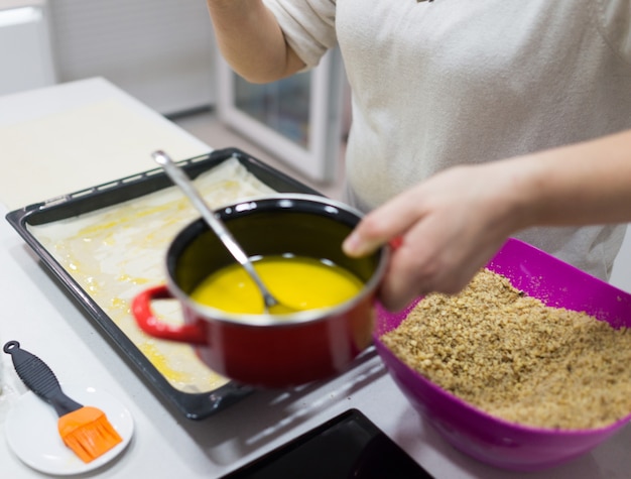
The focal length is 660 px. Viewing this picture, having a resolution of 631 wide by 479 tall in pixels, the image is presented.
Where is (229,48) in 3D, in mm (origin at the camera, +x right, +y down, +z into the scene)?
(-142, -314, 1090)

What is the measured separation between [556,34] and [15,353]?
74 centimetres

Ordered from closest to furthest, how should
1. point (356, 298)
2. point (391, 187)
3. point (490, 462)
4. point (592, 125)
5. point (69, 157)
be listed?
1. point (356, 298)
2. point (490, 462)
3. point (592, 125)
4. point (391, 187)
5. point (69, 157)

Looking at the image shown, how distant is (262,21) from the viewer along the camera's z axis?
1.04 m

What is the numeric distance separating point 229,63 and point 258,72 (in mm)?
56

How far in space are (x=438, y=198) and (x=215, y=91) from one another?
2.99 metres

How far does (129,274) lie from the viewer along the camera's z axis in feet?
3.27

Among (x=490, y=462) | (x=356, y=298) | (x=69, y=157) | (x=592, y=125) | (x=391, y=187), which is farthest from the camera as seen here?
(x=69, y=157)

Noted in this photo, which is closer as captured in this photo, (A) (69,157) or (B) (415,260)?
(B) (415,260)

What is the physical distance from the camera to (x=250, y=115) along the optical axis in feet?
10.5

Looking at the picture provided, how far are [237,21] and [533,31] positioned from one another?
1.47 ft

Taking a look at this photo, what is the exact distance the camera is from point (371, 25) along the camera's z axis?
934 millimetres

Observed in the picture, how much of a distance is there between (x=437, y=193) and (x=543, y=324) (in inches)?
11.6

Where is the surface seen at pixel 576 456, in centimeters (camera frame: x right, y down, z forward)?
(24, 20, 62)

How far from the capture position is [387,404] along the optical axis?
0.75 metres

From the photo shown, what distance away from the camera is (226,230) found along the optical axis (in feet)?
1.76

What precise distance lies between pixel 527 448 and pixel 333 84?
7.22 feet

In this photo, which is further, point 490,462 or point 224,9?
point 224,9

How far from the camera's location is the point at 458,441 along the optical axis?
0.65 meters

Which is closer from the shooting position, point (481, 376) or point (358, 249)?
point (358, 249)

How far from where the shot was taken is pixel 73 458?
0.67 metres

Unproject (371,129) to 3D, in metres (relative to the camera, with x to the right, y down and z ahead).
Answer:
(0.09, -0.17, 1.05)

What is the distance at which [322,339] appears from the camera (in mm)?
474
